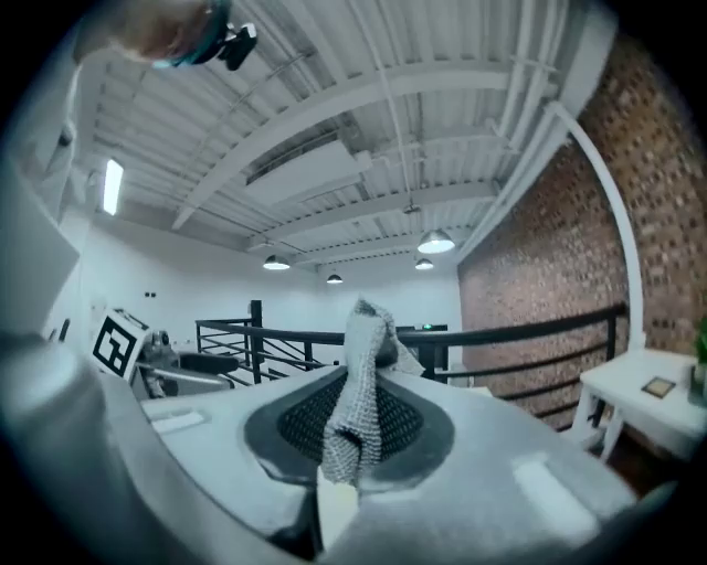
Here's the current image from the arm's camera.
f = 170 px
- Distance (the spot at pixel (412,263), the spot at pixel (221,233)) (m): 5.90
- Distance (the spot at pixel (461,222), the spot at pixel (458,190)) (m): 1.68
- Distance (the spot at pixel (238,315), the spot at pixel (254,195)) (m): 3.00
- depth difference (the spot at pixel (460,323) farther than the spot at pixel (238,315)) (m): 1.72
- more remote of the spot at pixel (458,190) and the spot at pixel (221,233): spot at pixel (221,233)
